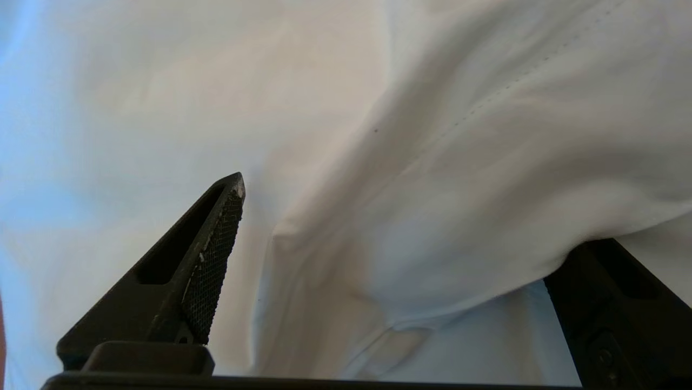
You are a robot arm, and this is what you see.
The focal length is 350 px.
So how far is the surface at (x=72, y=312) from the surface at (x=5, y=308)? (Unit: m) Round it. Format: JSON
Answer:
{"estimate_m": 0.05}
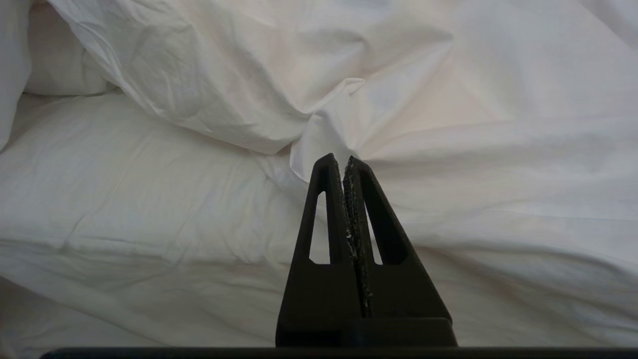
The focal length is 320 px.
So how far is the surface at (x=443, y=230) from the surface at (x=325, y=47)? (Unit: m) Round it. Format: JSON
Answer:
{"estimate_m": 0.15}
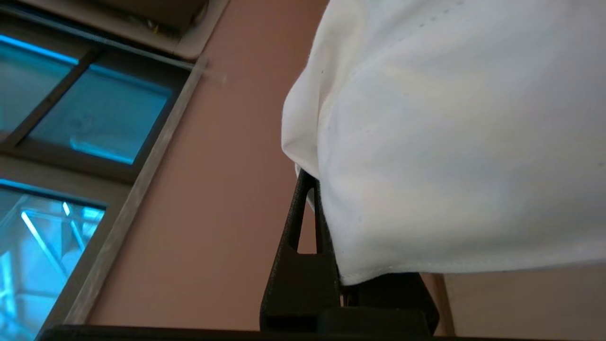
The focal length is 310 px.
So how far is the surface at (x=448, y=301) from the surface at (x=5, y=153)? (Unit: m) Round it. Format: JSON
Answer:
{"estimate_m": 1.38}
